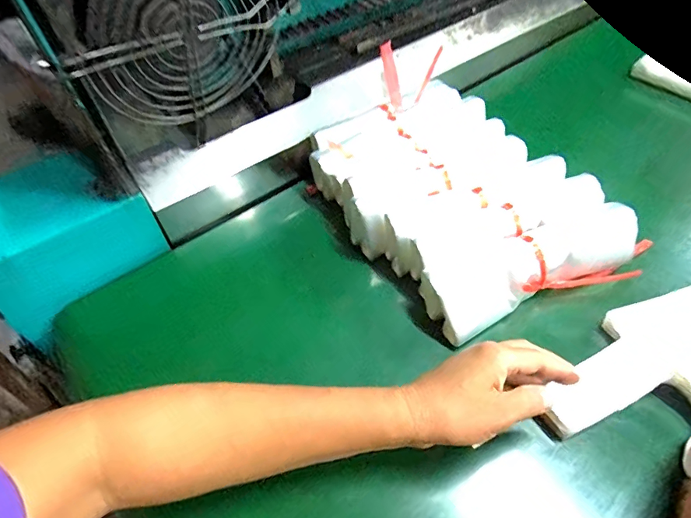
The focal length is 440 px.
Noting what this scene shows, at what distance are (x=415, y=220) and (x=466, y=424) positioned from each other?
0.201m

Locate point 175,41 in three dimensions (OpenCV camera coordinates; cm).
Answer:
(-13.9, -17.8, 36.2)

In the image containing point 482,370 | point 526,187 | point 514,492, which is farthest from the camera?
point 526,187

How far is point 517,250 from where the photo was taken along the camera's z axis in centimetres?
40.3

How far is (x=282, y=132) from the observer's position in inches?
19.98

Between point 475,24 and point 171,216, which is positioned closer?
point 171,216

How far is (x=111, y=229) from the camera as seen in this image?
43.7cm

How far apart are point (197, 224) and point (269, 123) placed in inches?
5.58

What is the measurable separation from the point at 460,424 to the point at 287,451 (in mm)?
113

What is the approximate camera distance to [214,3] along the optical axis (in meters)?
0.367

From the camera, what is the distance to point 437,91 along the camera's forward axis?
21.59 inches

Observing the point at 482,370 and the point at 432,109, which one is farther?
the point at 432,109

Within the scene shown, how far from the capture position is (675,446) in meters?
0.332

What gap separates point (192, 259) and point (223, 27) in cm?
24.2

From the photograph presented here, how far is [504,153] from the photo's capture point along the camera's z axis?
47.4cm

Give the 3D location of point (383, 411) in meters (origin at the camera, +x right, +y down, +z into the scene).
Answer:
(0.025, 0.100, 0.288)

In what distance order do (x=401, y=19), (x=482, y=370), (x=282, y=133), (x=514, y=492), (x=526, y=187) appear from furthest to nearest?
(x=401, y=19) > (x=282, y=133) > (x=526, y=187) > (x=514, y=492) > (x=482, y=370)

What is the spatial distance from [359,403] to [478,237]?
0.203 metres

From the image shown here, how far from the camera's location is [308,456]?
28.9 centimetres

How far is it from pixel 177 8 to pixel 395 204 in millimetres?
247

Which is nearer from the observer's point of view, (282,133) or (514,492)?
(514,492)

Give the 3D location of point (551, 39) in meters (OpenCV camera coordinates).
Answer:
(0.322, -0.344, 0.689)

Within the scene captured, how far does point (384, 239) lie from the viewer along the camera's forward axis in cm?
44.8
